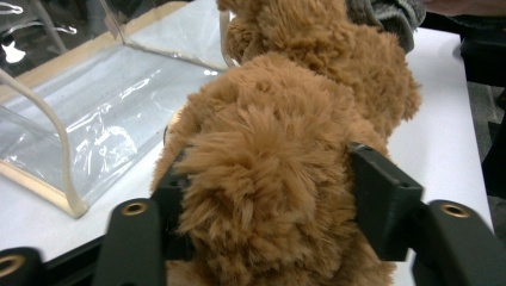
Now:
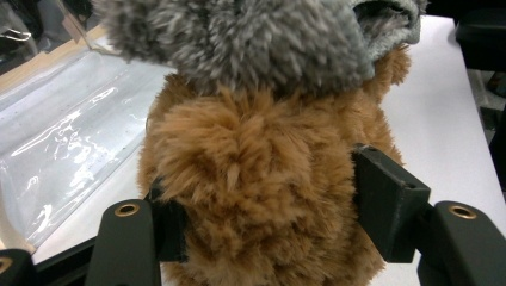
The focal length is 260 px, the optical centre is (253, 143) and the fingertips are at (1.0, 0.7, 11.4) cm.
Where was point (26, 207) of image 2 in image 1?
[78, 175]
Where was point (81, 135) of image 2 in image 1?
[119, 119]
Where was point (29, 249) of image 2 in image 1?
[81, 208]
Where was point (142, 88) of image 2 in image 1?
[172, 82]
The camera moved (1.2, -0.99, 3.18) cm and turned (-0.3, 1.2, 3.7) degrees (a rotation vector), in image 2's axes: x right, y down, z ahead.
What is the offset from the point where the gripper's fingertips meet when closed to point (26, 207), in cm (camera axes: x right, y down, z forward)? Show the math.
Match in image 1: (78, 175)
Lens distortion: small
Without the rotation = (78, 175) rotated by (0.3, -1.2, -3.7) degrees = (73, 186)
Disparity in x = 73 − 26 = 47 px
Pixels from centre = 73 − 253 = -180 px
Depth = (focal length × move right − pixels from centre × move ahead) / disparity = (260 × 1.2 − (-180) × 3.18) / 47 = (312 − (-572.4)) / 47 = 884.4 / 47 = 18.8 cm
Right of the camera ≈ -16.6 cm
Down from the camera ≈ 4.7 cm
Offset = (right, down, depth) − fingertips = (-16.6, 4.7, 18.8) − (1.0, 0.7, 11.4) = (-17.6, 4.0, 7.4) cm
Is that point where the fingertips would close? no
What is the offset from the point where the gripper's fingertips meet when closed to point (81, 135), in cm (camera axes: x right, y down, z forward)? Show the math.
Match in image 1: (119, 119)
Lens distortion: small
Without the rotation = (119, 119) rotated by (0.3, -1.2, -3.7) degrees = (111, 126)
Disparity in x = 111 − 81 = 30 px
Pixels from centre = 111 − 253 = -142 px
Depth = (focal length × move right − pixels from centre × move ahead) / disparity = (260 × 1.2 − (-142) × 3.18) / 30 = (312 − (-451.56)) / 30 = 763.56 / 30 = 25.5 cm
Right of the camera = (x − centre x) × depth / focal length = (81 − 253) × 25.5 / 260 = -16.9 cm
Down from the camera = (y − centre y) × depth / focal length = (135 − 143) × 25.5 / 260 = -0.8 cm
Offset = (right, down, depth) − fingertips = (-16.9, -0.8, 25.5) − (1.0, 0.7, 11.4) = (-17.9, -1.5, 14.1) cm
Is that point where the fingertips would close? no
